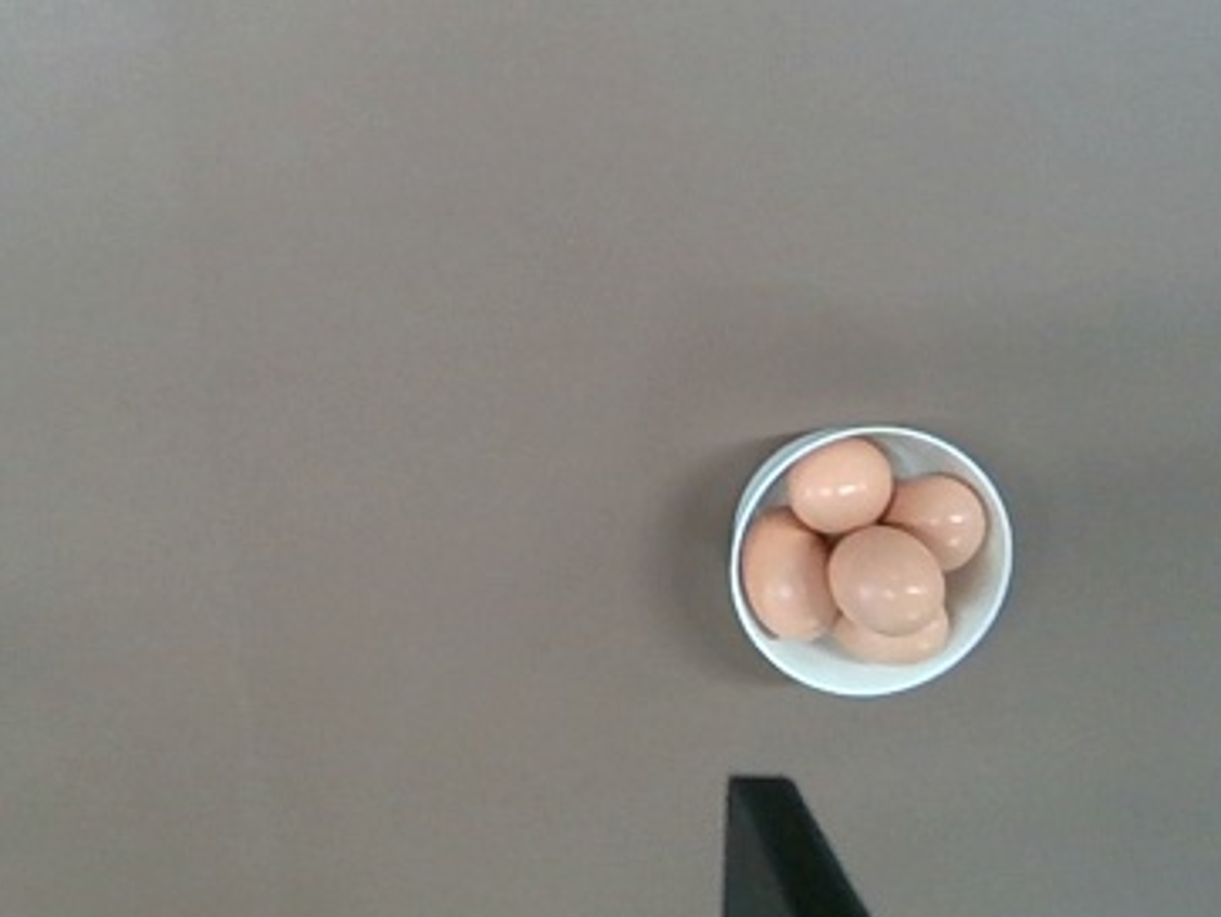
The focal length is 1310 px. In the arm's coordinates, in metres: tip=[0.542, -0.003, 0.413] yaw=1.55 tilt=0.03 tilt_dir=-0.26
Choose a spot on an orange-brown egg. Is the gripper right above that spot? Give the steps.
Orange-brown egg: at (780, 557)
Going straight down, the gripper lands at: (413, 324)
Offset right in the image ≈ 0.153 m
Offset up in the image ≈ -0.095 m
Image right, in the arm's axes = (cos(yaw), sin(yaw)) = (cos(1.55), sin(1.55)) = (0.021, 1.000)
Image up, in the arm's axes = (-sin(yaw), cos(yaw)) = (-1.000, 0.021)
Move = offset right × image right + offset up × image up = 0.153 × (0.021, 1.000) + (-0.095) × (-1.000, 0.021) = (0.098, 0.151) m
Goal = tip + move = (0.542, -0.003) + (0.098, 0.151) = (0.640, 0.148) m
Length of the move = √(0.098² + 0.151²) = 0.180 m
Lined up (within 0.02 m)? 0.180 ≥ 0.02, so no
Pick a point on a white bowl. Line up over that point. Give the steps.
White bowl: at (817, 662)
Going straight down, the gripper lands at: (413, 324)
Offset right in the image ≈ 0.170 m
Offset up in the image ≈ -0.141 m
Image right, in the arm's axes = (cos(yaw), sin(yaw)) = (cos(1.55), sin(1.55)) = (0.021, 1.000)
Image up, in the arm's axes = (-sin(yaw), cos(yaw)) = (-1.000, 0.021)
Move = offset right × image right + offset up × image up = 0.170 × (0.021, 1.000) + (-0.141) × (-1.000, 0.021) = (0.145, 0.167) m
Goal = tip + move = (0.542, -0.003) + (0.145, 0.167) = (0.687, 0.164) m
Length of the move = √(0.145² + 0.167²) = 0.221 m
Lined up to begin with (within 0.02 m)? 0.221 ≥ 0.02, so no
